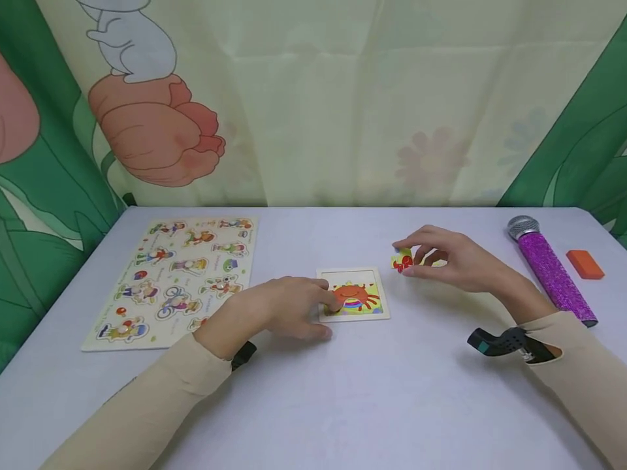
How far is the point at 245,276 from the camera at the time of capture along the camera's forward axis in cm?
53.1

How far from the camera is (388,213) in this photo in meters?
0.67

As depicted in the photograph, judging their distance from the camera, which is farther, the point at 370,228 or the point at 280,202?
the point at 280,202

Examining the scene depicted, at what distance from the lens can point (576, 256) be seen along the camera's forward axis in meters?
0.53

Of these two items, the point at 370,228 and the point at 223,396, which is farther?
the point at 370,228

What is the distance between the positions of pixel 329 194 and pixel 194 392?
481 millimetres

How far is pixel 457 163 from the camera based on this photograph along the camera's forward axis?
619 millimetres

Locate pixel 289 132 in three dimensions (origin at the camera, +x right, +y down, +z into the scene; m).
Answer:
(-0.043, -0.208, 0.560)

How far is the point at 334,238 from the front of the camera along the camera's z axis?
60.0cm

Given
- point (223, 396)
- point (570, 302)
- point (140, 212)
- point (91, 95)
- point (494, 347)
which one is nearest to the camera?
point (494, 347)

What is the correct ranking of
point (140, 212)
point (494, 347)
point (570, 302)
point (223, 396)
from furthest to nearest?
1. point (140, 212)
2. point (570, 302)
3. point (223, 396)
4. point (494, 347)

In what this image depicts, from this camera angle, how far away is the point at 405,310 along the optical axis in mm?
470

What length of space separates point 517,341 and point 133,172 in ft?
2.31

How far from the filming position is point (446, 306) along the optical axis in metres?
0.47

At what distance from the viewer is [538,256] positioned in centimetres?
50.8

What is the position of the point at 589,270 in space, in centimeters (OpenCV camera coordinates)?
(46.3, 6.7, 49.8)

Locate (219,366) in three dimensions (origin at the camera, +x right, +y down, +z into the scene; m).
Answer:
(-0.100, 0.155, 0.328)

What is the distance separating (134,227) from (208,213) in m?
0.14

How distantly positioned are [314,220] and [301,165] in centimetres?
12.7

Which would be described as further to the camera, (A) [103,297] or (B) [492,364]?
(A) [103,297]

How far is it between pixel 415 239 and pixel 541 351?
208 millimetres

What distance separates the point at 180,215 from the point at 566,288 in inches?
28.18

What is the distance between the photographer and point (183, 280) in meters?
0.53
